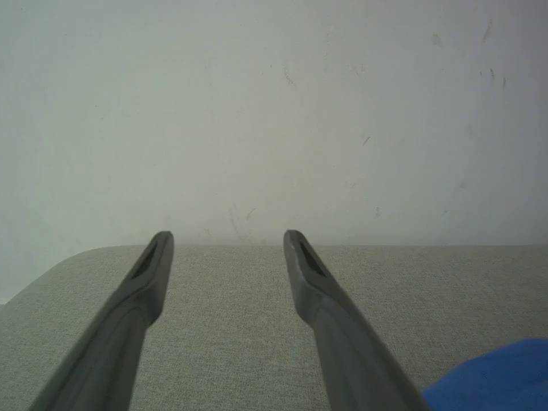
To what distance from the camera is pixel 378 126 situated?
16.69 inches

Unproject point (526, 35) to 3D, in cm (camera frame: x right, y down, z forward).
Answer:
(31.9, -21.5, 36.8)

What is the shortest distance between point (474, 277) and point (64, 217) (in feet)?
2.207

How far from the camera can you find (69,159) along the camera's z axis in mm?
471

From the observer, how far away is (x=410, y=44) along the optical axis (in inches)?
14.79

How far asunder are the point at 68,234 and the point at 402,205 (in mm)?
650

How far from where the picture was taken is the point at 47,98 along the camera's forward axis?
42.4 centimetres

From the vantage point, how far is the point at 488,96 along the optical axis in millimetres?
402

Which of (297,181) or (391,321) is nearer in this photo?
(391,321)

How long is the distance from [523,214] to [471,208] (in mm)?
83

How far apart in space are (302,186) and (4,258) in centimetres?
73.4

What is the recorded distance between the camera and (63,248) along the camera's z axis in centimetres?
56.8

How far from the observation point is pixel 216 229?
1.692 feet

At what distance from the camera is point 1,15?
36.8cm

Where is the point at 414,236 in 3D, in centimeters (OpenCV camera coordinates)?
(23.4, 5.1, 50.1)

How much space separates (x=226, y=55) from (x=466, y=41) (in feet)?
1.022

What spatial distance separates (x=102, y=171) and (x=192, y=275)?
285mm

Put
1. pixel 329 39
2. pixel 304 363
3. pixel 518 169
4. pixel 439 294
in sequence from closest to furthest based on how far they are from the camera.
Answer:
pixel 304 363 < pixel 439 294 < pixel 329 39 < pixel 518 169

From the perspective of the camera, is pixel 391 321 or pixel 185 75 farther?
pixel 185 75

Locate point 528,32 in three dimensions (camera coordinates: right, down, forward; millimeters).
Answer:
(321, -218, 366)

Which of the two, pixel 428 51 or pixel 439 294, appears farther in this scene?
pixel 428 51

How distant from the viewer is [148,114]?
425 millimetres

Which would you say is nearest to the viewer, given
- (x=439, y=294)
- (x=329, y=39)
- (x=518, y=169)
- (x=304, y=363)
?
(x=304, y=363)
